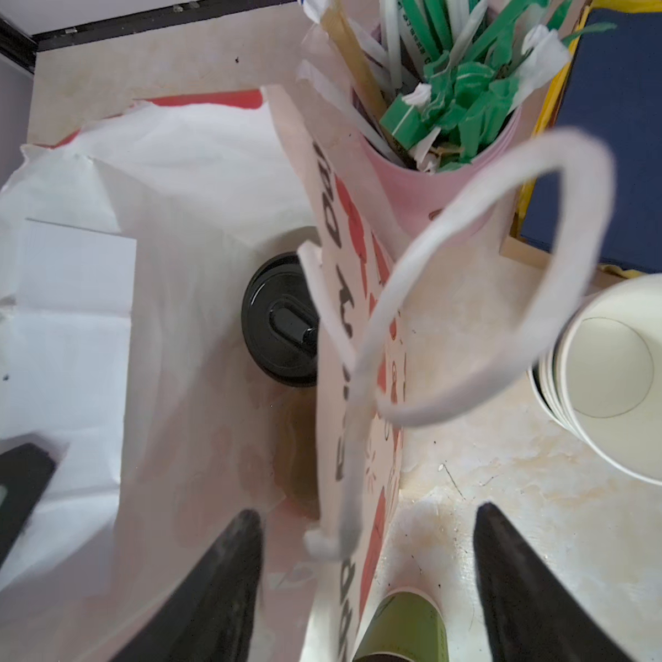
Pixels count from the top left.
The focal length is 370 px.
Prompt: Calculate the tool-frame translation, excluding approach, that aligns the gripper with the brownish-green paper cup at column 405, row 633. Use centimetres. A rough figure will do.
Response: right: 3 centimetres, then down: 24 centimetres

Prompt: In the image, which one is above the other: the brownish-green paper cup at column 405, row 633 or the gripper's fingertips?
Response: the gripper's fingertips

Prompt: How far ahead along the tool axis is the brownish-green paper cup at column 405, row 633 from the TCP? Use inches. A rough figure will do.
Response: approx. 3 inches

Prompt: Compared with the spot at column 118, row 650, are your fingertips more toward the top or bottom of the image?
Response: top

